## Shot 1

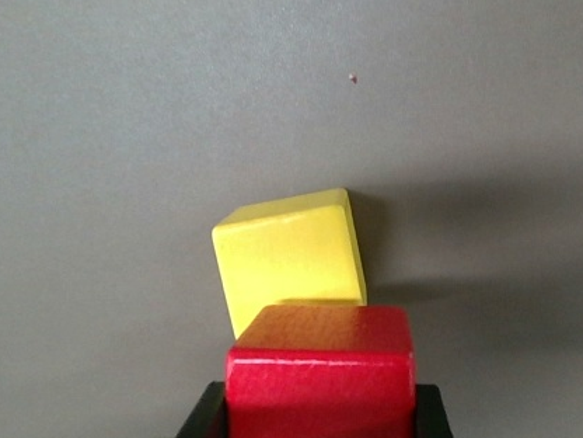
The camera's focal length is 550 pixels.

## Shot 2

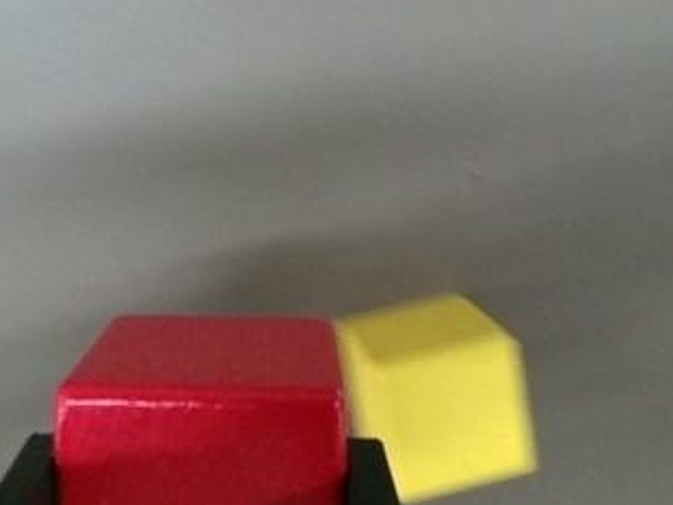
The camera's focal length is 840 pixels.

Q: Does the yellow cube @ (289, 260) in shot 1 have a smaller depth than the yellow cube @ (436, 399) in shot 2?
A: yes
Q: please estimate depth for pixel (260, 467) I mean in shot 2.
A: 14.7 centimetres
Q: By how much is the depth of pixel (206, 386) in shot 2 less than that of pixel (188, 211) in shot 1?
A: 9.9 centimetres
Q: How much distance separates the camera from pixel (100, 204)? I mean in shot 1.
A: 24.8 centimetres
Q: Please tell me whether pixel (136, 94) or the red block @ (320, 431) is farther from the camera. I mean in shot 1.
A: pixel (136, 94)
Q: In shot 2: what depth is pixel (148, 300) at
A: 30.3 centimetres
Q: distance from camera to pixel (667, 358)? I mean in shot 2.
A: 35.5 centimetres
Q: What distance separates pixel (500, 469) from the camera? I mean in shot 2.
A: 30.1 centimetres
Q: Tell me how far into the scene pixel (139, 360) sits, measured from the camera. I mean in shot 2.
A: 15.8 centimetres
